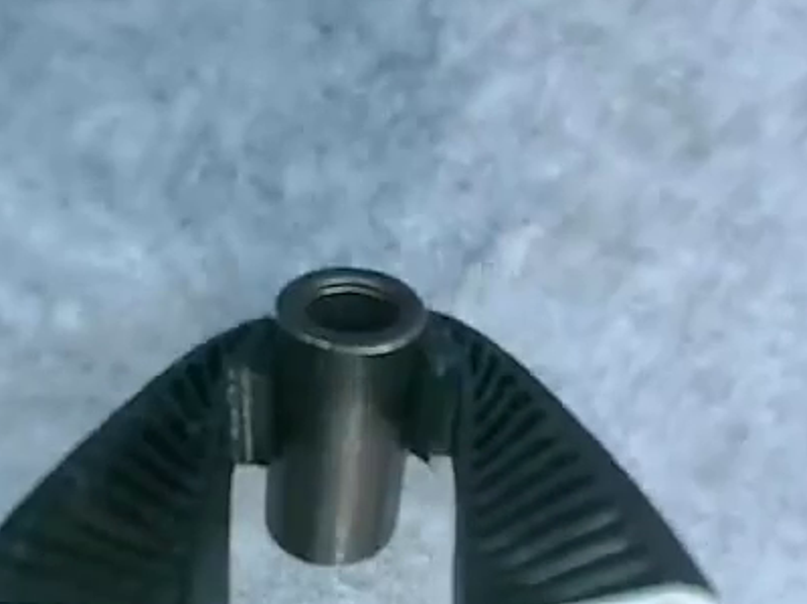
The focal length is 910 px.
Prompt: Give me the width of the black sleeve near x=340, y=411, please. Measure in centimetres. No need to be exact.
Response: 2 centimetres.

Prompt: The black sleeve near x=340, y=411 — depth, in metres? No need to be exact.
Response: 0.11 metres.

